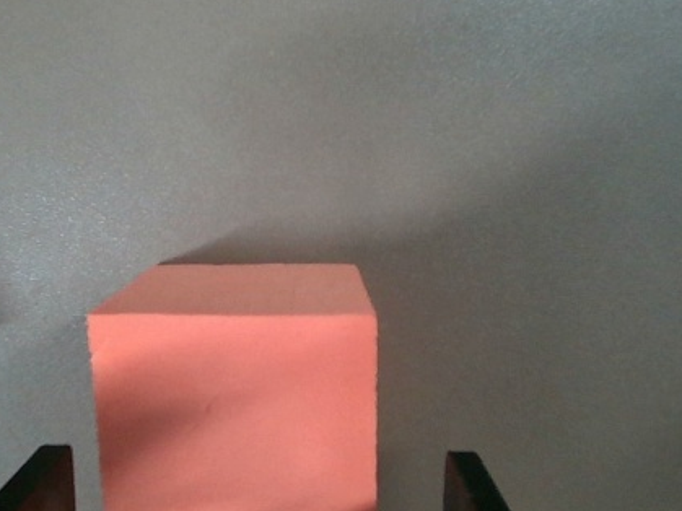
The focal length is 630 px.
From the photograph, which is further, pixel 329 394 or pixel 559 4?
pixel 559 4

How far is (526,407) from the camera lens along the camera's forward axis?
20.5 cm

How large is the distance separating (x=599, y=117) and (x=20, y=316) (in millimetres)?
187

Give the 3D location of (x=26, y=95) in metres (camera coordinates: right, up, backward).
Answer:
(-0.093, 0.048, -0.180)

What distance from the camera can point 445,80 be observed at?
0.611ft

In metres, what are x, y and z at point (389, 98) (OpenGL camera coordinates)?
(0.014, 0.046, -0.186)

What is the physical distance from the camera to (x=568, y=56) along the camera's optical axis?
0.19 meters

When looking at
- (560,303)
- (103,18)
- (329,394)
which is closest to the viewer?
(329,394)

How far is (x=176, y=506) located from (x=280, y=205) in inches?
3.50

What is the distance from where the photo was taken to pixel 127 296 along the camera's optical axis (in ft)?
0.50

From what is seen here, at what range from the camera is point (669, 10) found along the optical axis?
0.613 feet

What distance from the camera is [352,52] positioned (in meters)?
0.18

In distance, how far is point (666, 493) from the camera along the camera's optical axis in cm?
21.3

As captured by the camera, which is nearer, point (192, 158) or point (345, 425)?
point (345, 425)

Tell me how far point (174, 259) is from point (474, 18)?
11.4 centimetres

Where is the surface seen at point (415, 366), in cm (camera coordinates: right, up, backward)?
(2.3, -3.5, -20.1)

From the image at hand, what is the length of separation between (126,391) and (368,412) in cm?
5.3

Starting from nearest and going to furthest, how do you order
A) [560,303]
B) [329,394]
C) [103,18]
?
[329,394]
[103,18]
[560,303]

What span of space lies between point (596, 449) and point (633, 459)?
0.50 inches

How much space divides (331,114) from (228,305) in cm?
7.1

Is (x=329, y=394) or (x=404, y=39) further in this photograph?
(x=404, y=39)

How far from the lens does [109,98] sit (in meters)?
0.18

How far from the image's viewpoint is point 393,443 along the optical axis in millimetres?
205
